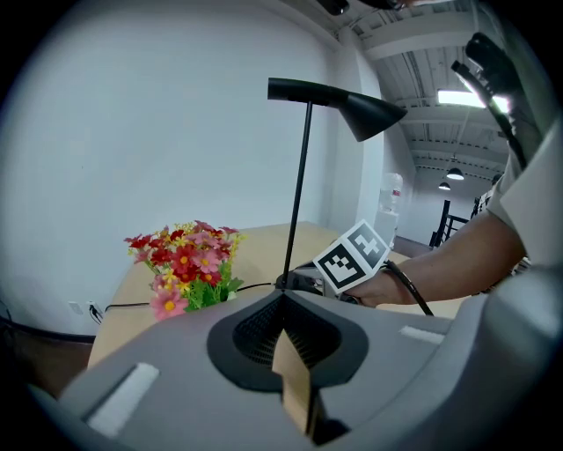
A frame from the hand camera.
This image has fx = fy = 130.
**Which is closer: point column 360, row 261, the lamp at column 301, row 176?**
It's point column 360, row 261.

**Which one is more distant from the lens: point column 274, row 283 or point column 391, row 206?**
Point column 391, row 206 is the more distant one.

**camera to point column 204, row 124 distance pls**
Estimated at 47.8 centimeters.

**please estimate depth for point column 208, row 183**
About 56.4 centimeters from the camera.

